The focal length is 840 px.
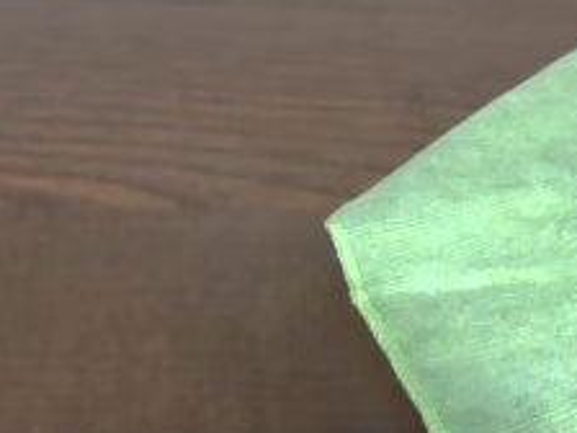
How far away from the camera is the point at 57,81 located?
1.256ft

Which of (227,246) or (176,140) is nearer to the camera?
(227,246)

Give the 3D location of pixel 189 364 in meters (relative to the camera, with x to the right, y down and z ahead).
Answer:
(-0.031, 0.047, 0.275)

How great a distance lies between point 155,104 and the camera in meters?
0.371

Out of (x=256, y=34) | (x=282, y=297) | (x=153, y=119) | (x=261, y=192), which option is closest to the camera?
(x=282, y=297)

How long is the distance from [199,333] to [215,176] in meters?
0.077

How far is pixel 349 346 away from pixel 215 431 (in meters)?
0.052

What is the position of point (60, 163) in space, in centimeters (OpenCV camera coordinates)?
(-8.7, -2.0, 34.4)

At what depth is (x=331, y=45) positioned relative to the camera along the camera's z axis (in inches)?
15.93

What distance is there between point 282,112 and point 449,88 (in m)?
0.078

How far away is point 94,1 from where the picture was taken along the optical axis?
0.430 meters

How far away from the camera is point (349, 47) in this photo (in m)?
0.403

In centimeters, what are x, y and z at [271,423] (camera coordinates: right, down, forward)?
(-0.4, 6.3, 25.8)

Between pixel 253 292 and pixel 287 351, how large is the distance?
2.8cm

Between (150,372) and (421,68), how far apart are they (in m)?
0.198

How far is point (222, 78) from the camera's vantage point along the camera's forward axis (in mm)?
385

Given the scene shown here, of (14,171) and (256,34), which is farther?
(256,34)

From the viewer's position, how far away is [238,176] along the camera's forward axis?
33.8 centimetres

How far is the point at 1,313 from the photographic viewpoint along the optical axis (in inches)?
11.48

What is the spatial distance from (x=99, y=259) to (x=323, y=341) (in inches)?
3.40

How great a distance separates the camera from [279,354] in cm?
27.6

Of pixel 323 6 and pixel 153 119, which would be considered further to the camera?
pixel 323 6

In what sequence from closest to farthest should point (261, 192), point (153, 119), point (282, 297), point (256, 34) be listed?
1. point (282, 297)
2. point (261, 192)
3. point (153, 119)
4. point (256, 34)
